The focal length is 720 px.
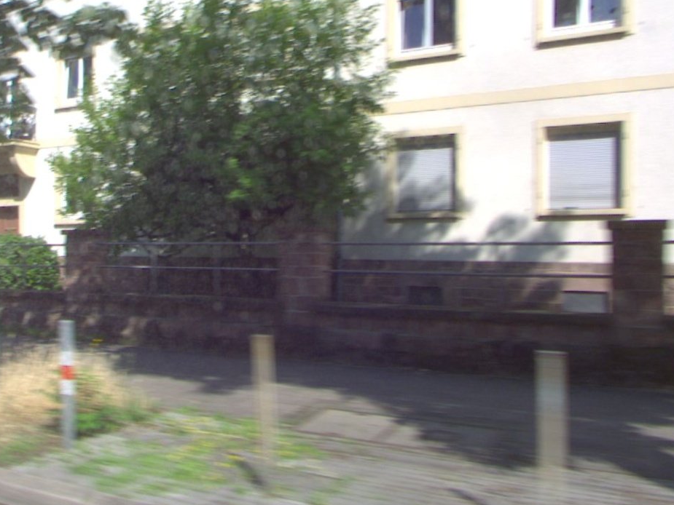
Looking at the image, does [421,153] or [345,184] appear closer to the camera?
[345,184]

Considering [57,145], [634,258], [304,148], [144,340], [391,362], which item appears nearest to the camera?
[634,258]

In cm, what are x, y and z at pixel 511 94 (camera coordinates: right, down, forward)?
(312, -279, 1398)

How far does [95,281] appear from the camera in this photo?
10341mm

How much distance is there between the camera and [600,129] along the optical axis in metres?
13.6

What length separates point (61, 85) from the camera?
59.3ft

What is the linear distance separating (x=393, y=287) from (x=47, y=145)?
10.0m

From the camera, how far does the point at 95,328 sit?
10.0 m

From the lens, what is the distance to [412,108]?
14.6 meters

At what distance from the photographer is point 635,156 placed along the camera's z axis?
43.6 ft

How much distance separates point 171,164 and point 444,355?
21.0 feet

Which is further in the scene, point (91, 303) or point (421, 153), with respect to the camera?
point (421, 153)

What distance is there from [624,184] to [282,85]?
6.30 meters

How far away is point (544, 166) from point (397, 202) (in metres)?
2.76

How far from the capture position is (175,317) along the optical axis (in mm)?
9611

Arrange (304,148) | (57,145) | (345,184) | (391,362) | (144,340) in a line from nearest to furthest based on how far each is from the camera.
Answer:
(391,362)
(144,340)
(304,148)
(345,184)
(57,145)

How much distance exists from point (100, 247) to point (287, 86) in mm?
4891

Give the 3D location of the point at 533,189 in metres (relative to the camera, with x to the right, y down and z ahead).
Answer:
(3.45, -1.11, 13.90)

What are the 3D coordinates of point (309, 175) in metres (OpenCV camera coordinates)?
(-0.49, -1.27, 12.28)

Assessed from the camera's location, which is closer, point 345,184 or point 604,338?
point 604,338

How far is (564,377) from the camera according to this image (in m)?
7.83

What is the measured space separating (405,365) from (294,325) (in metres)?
1.45

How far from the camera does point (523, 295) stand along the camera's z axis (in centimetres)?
1391
